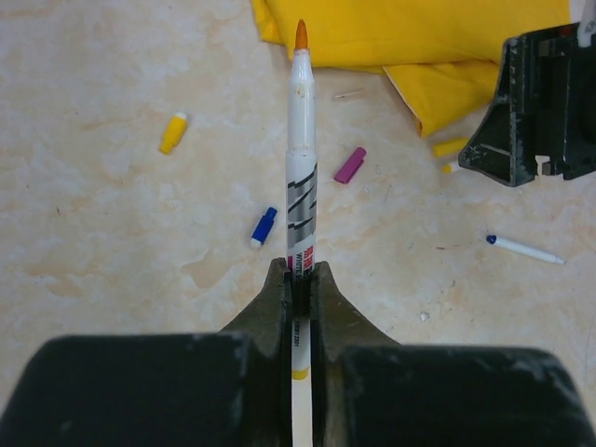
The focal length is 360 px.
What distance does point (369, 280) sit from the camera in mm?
333

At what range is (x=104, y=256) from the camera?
0.997ft

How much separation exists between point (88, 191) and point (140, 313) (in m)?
0.116

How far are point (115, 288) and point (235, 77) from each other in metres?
0.225

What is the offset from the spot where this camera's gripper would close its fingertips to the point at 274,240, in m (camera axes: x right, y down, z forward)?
(-0.027, -0.004, 0.179)

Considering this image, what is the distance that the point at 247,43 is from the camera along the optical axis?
0.369 m

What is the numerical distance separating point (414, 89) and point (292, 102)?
294 millimetres

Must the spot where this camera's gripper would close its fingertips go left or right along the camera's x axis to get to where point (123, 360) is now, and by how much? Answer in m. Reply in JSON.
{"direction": "left", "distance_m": 0.018}

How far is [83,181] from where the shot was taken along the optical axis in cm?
31.5

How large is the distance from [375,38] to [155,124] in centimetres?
22.4

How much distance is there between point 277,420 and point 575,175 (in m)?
0.274

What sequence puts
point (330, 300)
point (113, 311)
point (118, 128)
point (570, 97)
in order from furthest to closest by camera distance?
1. point (118, 128)
2. point (113, 311)
3. point (570, 97)
4. point (330, 300)

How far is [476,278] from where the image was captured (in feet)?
1.145

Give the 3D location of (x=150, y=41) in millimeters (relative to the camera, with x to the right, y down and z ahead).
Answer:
(-150, -180, 354)

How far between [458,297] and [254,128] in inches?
9.91

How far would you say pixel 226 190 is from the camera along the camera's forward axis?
332 mm

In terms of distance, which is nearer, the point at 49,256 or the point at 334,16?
the point at 49,256

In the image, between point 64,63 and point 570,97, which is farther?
point 64,63

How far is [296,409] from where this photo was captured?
0.988 feet

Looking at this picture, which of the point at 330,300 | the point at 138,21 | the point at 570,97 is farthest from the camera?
the point at 138,21

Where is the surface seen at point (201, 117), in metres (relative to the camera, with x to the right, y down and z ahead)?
(-0.096, -0.101, 0.344)

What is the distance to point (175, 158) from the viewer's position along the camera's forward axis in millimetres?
332

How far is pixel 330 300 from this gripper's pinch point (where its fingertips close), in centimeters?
4.9

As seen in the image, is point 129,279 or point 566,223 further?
point 566,223

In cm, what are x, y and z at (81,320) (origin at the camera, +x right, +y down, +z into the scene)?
(-17.8, 7.8, 29.0)

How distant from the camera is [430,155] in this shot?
371mm

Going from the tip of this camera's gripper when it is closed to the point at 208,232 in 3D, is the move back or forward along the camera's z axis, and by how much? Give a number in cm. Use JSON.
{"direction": "forward", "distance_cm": 17.2}
